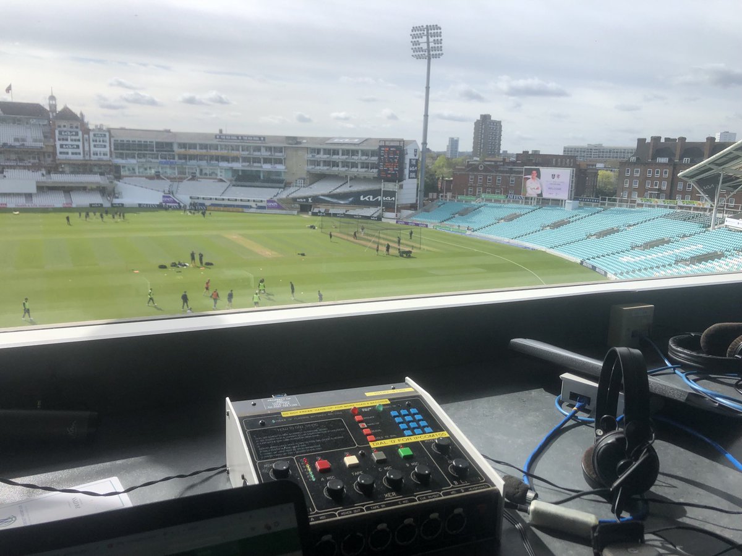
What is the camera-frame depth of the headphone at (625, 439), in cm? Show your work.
Edges: (606, 352), (626, 505)
Real size parallel to the image plane ≈ 25.7 cm
Size in the image = √((626 − 606)² + (505 − 352)²) = 154 px
Focal length ≈ 530 px
Depth = focal length × real size / size in the image = 530 × 25.7 / 154 = 88.4 cm
